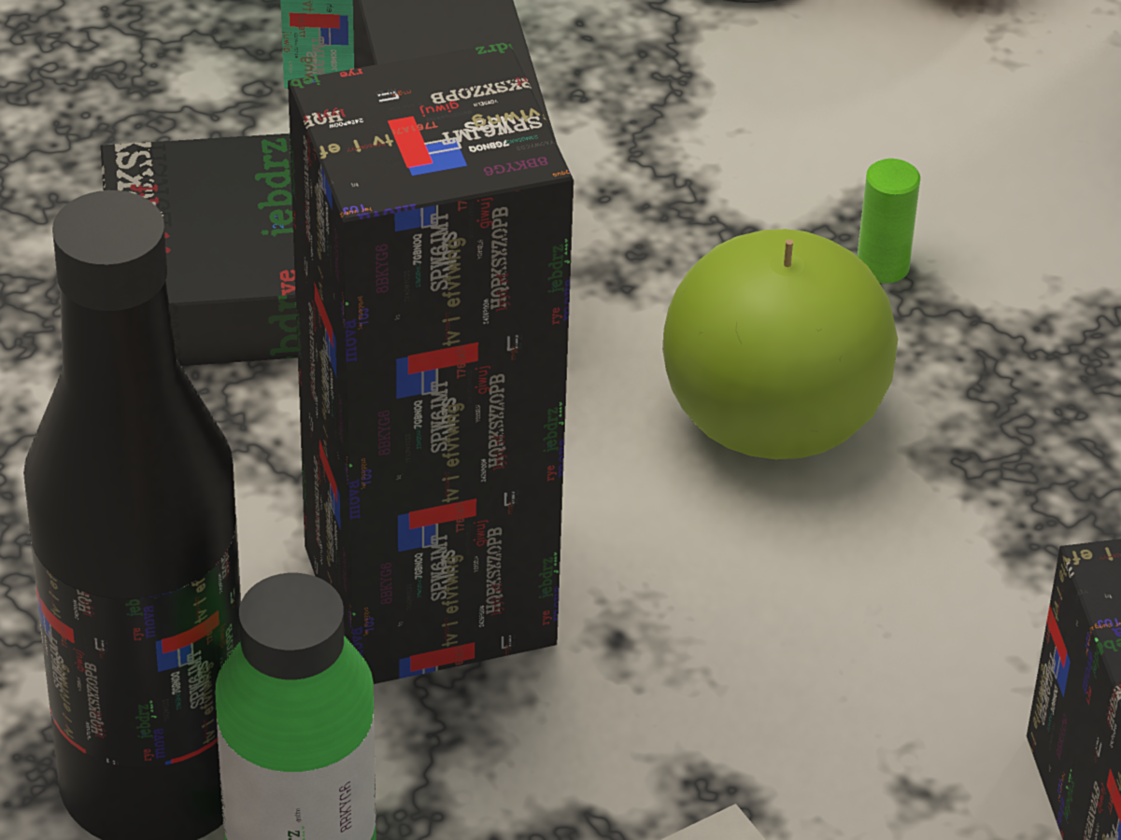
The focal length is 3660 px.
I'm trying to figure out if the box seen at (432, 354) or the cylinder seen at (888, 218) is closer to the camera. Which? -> The box.
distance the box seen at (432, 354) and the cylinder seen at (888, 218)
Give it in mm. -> 269 mm.
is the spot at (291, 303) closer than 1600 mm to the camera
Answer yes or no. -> Yes.
